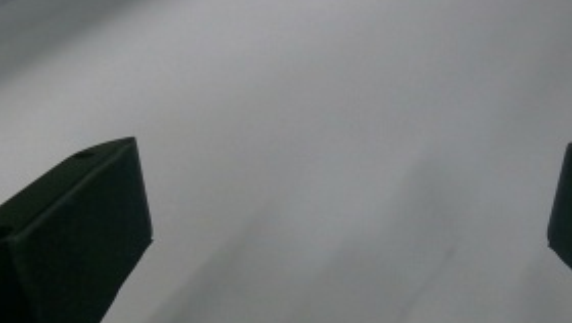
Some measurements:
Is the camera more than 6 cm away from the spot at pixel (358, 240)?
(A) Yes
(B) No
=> (A) Yes
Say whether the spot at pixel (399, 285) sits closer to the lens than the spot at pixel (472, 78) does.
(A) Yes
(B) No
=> (A) Yes
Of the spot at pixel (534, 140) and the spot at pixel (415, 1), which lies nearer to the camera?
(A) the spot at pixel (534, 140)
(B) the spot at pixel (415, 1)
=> (A) the spot at pixel (534, 140)
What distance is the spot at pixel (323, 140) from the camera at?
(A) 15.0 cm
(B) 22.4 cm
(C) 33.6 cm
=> (A) 15.0 cm
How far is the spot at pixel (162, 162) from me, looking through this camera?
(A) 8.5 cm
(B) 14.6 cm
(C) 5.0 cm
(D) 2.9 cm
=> (B) 14.6 cm
